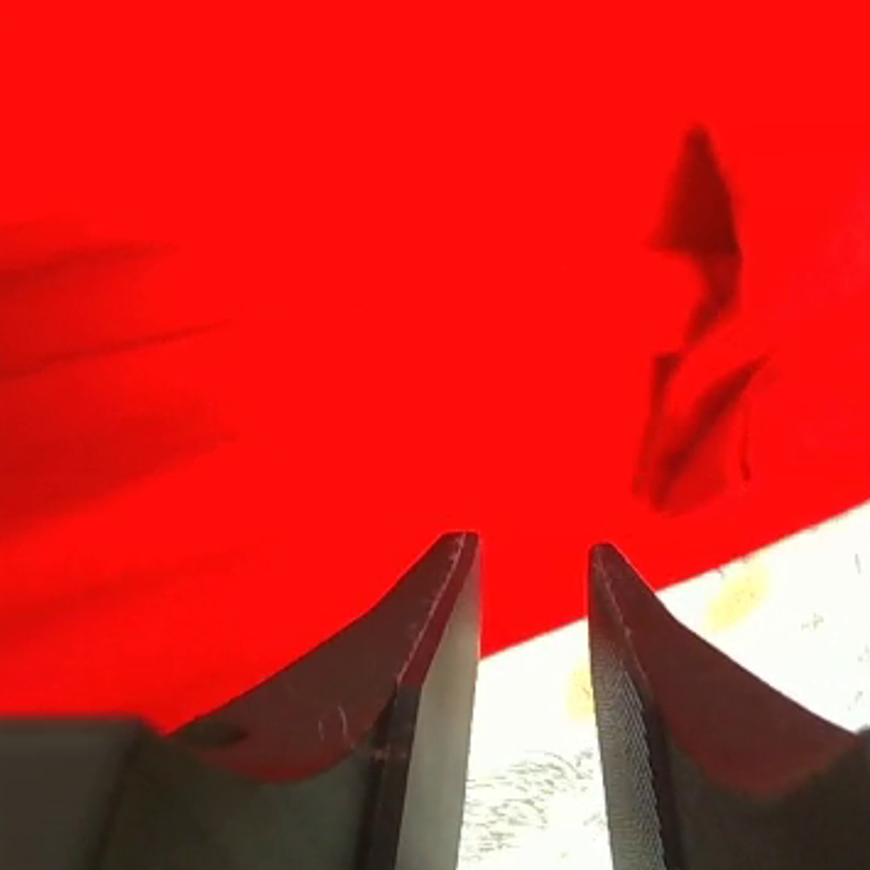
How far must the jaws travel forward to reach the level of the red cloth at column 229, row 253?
4.1 centimeters
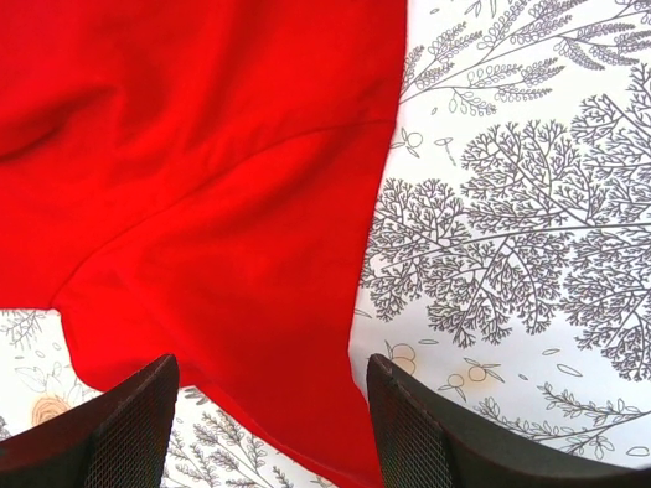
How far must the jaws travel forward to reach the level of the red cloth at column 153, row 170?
11.1 centimeters
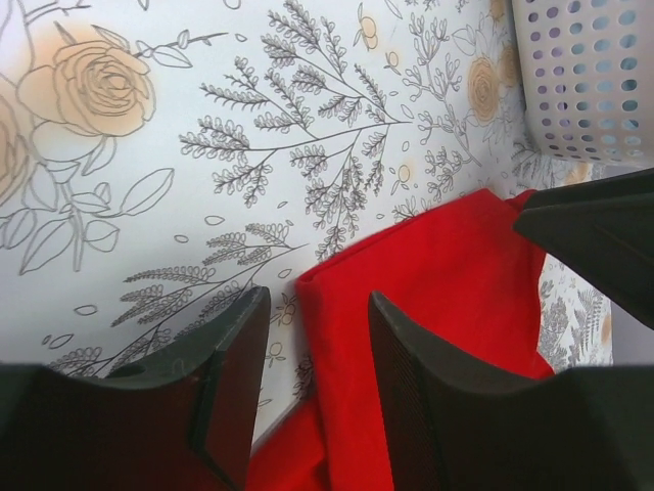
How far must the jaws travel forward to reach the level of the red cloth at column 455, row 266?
5.2 centimeters
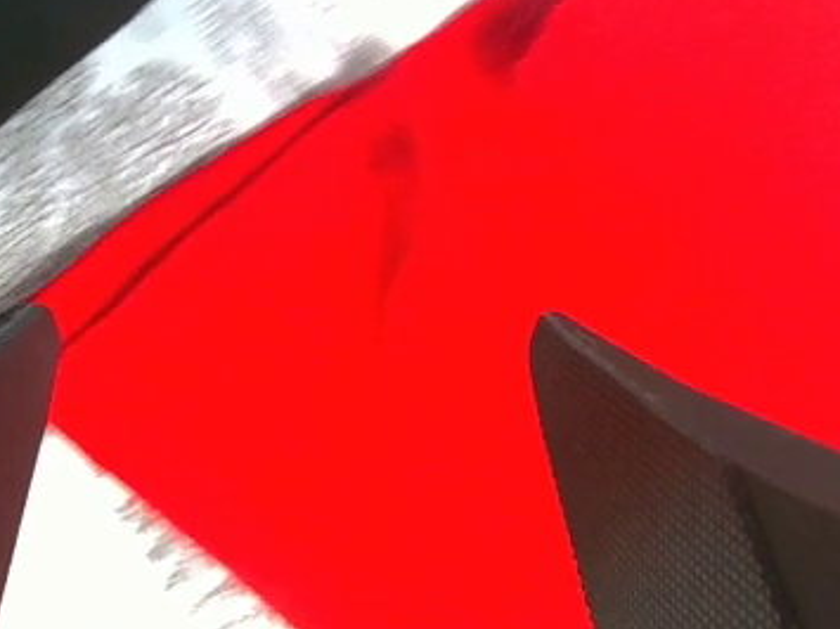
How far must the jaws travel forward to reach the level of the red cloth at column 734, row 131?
8.8 centimeters
